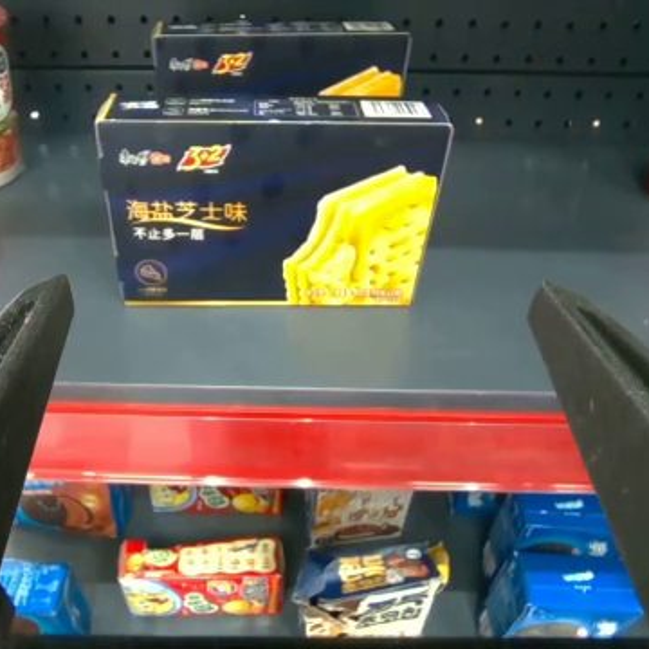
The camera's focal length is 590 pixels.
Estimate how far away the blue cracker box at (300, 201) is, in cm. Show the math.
Actual span ≈ 15.8 cm
Opposite edges: (104, 199), (434, 203)
Span in pixels = √((434 - 104)² + (203 - 199)²) = 330 px
Distance from the camera = focal length × actual span / span in pixels = 590 × 15.8 / 330 = 28.2 cm
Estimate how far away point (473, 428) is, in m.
0.269
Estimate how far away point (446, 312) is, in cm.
31.3
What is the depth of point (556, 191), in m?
0.421
